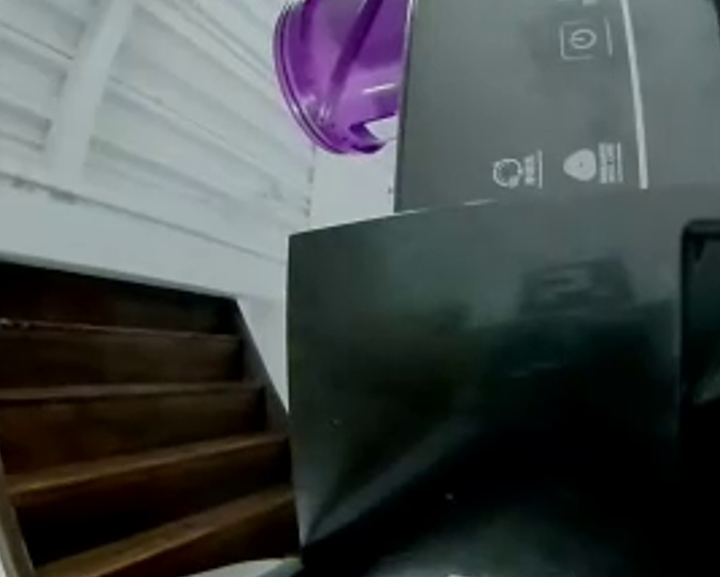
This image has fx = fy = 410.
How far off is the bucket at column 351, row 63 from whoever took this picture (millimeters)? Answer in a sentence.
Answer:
Measured from the camera, the bucket at column 351, row 63 is 321mm away.
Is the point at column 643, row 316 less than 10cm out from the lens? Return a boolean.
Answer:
true
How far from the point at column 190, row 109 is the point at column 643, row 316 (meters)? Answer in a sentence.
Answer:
The point at column 643, row 316 and the point at column 190, row 109 sit about 2.398m from each other.
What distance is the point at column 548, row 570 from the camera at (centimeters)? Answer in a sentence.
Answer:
In this image, the depth of the point at column 548, row 570 is roughly 5.5cm.
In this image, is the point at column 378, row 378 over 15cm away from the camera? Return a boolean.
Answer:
false
